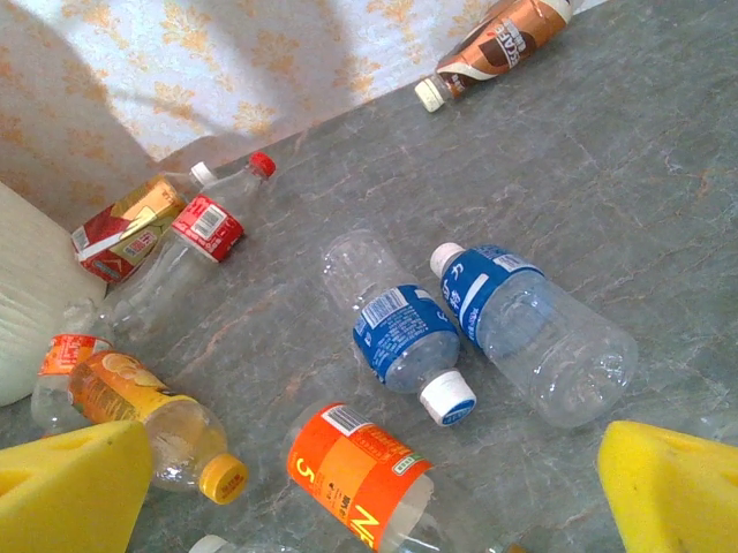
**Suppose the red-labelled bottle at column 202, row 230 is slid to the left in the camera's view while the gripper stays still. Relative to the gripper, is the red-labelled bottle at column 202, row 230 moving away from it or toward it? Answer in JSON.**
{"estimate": "away from it"}

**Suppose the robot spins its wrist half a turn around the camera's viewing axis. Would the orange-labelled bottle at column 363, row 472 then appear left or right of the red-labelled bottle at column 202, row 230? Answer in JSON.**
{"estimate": "left"}

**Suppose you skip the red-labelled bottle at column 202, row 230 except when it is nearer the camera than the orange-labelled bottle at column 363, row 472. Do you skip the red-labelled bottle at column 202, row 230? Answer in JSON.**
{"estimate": "yes"}

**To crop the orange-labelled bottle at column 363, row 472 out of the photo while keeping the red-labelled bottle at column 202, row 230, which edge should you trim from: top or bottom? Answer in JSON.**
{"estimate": "bottom"}

